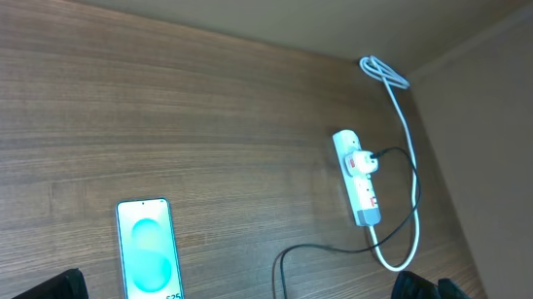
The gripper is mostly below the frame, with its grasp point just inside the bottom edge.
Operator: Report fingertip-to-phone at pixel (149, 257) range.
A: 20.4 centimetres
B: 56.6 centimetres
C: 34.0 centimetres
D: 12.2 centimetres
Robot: C
